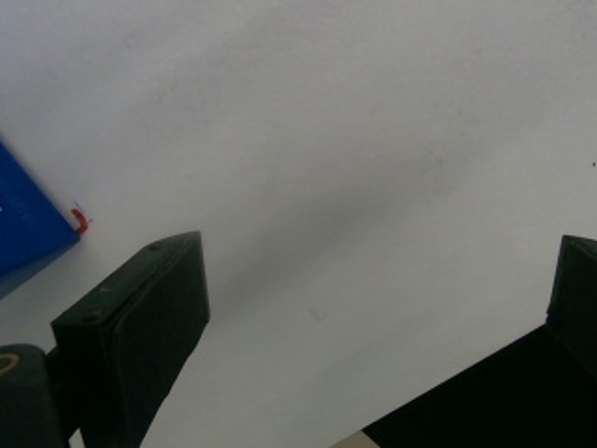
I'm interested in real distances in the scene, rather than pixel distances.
The direct distance between the point at <84, 310> and the point at <482, 40> works out to 156 mm.
The distance from the camera to the point at <96, 411> comes out to 66 mm.
Between the point at <36, 288> and the point at <482, 40>, the greater distance from the camera belongs to the point at <36, 288>.
The camera sees the point at <590, 182> at a depth of 159 mm.
From the point at <575, 215> to the point at <590, 182> it is 15 mm.
A straight line from the point at <36, 288> to the point at <96, 411> would be 135 mm long.
The camera is separated from the point at <513, 126> by 155 mm.
The scene depth at the point at <84, 310> is 67 mm.
